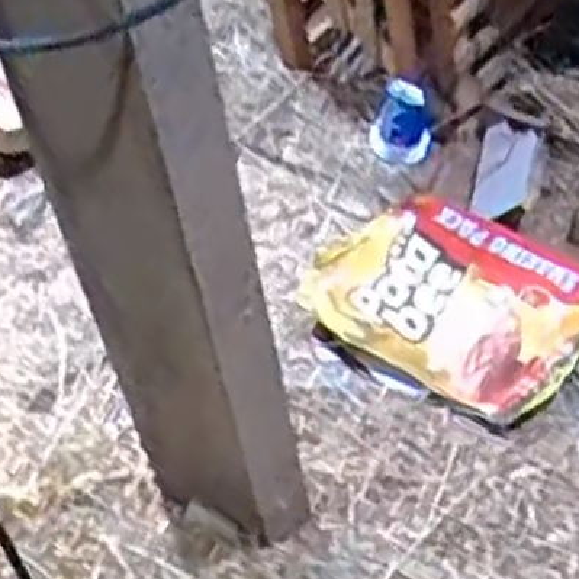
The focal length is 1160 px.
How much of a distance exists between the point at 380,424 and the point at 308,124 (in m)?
0.519

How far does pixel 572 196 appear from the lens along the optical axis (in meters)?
1.285

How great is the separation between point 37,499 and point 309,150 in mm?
598

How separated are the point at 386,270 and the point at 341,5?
14.55 inches

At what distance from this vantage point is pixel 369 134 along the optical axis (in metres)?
1.409

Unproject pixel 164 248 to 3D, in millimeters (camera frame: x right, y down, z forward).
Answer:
(-76, -24, 741)

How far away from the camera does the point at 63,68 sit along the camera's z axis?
2.195 ft

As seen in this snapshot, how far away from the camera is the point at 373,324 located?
46.11 inches

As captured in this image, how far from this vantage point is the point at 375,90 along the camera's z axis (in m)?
1.478

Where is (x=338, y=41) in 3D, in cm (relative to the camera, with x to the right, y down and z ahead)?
(6.4, -30.4, 148.9)

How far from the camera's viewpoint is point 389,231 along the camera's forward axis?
1.258m

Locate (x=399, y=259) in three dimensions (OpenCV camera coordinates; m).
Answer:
(0.117, -0.032, 1.235)

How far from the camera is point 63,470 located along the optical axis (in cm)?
102.1

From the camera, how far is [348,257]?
1235mm

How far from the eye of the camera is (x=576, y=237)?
1.260 meters

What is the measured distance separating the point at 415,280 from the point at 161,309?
19.17 inches

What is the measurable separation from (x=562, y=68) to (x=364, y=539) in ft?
2.424
